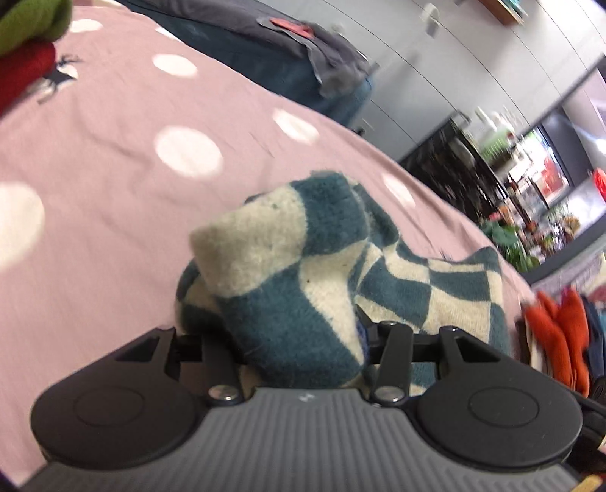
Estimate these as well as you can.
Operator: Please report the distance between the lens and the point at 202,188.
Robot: Approx. 0.196 m
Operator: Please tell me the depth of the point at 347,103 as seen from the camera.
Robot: Approx. 0.799 m
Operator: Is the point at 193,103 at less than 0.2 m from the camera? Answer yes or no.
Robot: No
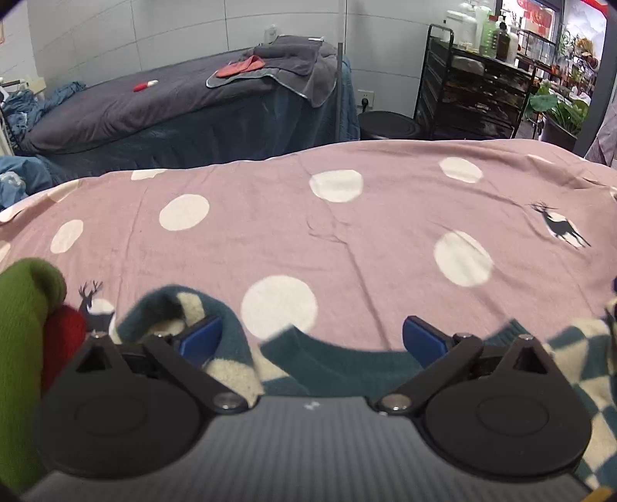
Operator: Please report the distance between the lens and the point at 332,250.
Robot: Approx. 0.293 m
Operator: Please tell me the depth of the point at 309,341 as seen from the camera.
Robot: Approx. 0.223 m
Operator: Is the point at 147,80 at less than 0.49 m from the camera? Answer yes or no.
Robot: No
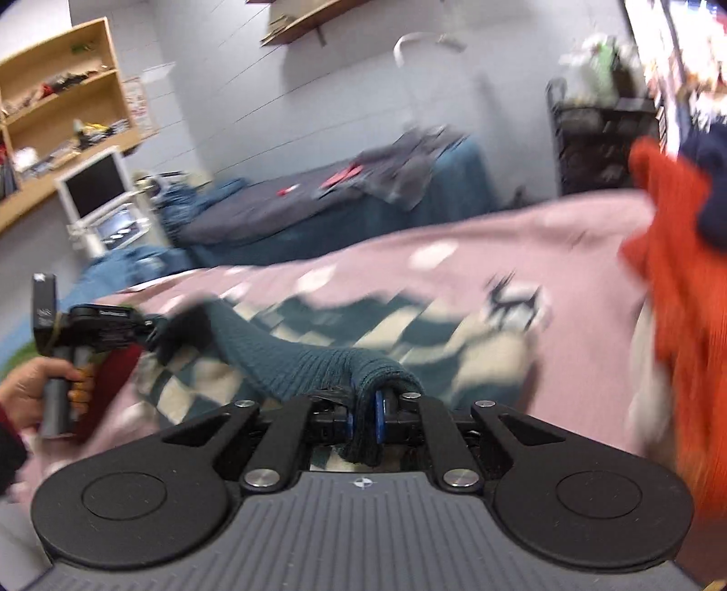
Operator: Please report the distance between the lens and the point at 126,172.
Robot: Approx. 1.219 m
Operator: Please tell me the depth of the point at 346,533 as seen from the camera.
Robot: Approx. 0.043 m
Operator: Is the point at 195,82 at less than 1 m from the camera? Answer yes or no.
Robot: No
